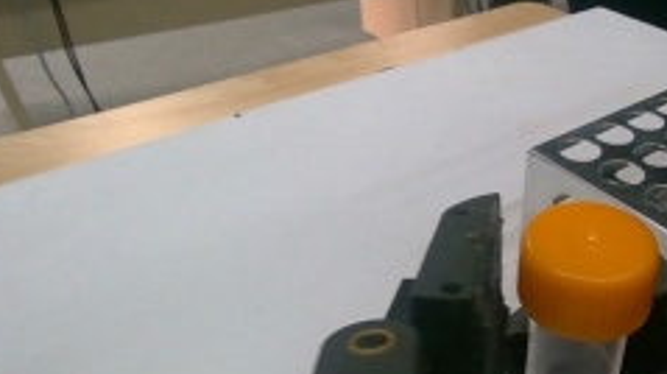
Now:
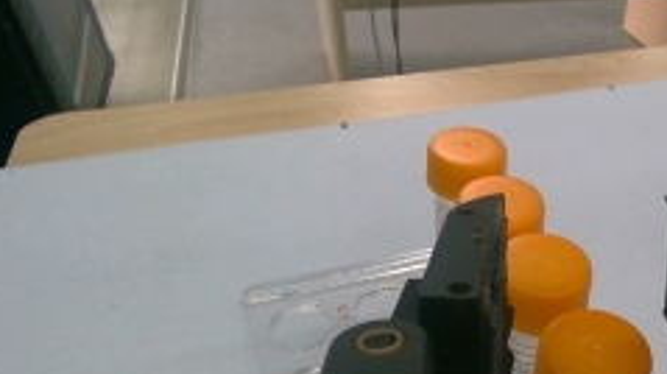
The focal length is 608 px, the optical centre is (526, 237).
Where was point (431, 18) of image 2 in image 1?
[141, 49]
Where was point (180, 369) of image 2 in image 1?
out of view
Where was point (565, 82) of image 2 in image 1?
[198, 115]
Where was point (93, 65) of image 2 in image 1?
out of view
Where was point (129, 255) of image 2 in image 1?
out of view
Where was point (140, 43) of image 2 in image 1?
out of view
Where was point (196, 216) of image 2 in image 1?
out of view
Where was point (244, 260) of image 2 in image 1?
out of view
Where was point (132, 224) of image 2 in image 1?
out of view
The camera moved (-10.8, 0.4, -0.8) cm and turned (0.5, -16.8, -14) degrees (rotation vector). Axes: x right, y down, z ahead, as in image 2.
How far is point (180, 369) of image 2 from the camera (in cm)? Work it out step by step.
Match in image 1: out of view, so can't triangulate
Estimated depth ≈ 24.0 cm
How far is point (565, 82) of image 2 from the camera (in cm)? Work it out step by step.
Match in image 1: (198, 115)
Lens distortion: small
With the camera's turn undone = (198, 115) rotated by (-0.5, 16.8, 14) degrees = (434, 84)
Parallax in x = 434 − 565 = -131 px
Pixels from centre = 434 − 526 = -92 px
Depth = (focal length × move right − pixels from centre × move ahead) ÷ parallax = (608 × (-10.8) − (-92) × (-0.8)) ÷ (-131) = (-6566.4 − 73.6) ÷ (-131) = -6640 ÷ (-131) = 50.7 cm
